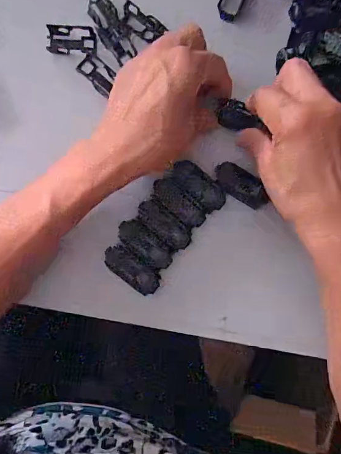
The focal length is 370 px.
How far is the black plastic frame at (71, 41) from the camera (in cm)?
30.8
